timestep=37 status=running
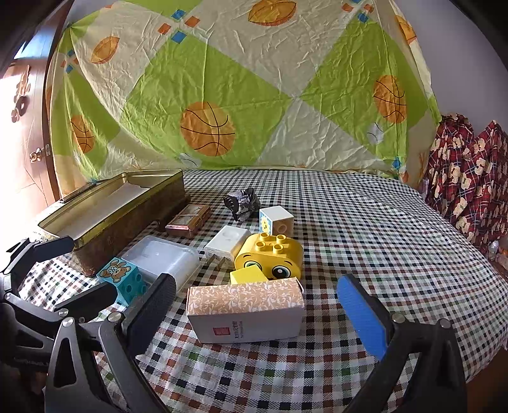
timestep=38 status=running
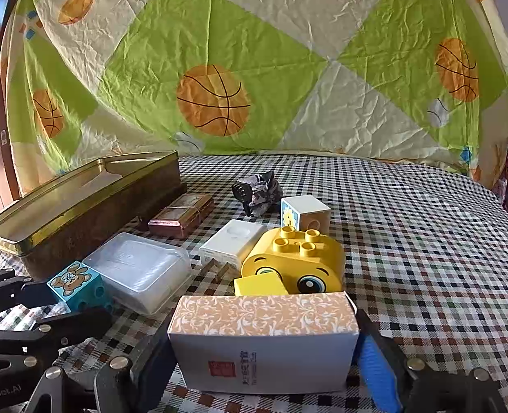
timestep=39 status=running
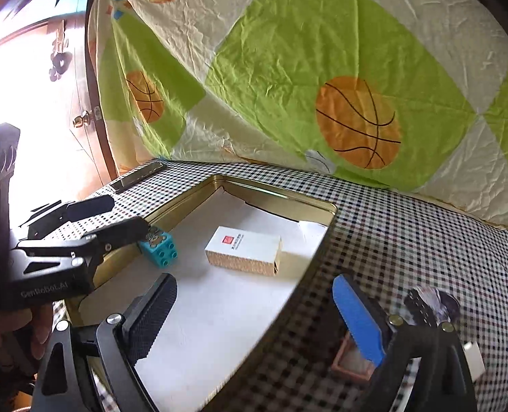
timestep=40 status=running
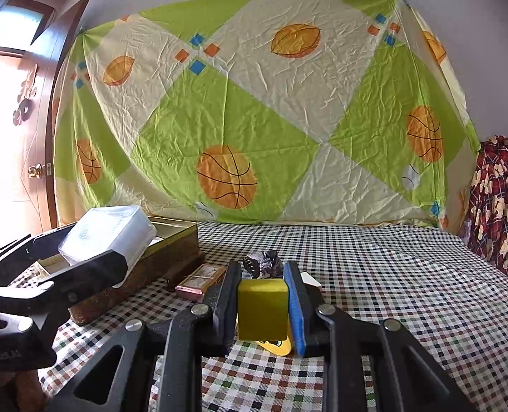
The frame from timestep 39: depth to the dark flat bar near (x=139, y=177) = 46.7 cm
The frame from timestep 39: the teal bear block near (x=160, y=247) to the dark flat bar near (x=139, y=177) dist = 33.3 cm
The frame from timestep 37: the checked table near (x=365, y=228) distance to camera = 26.6 cm
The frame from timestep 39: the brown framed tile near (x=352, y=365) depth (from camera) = 11.3 cm
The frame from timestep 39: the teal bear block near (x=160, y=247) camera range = 21.4 cm
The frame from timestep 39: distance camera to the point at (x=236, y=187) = 32.7 cm
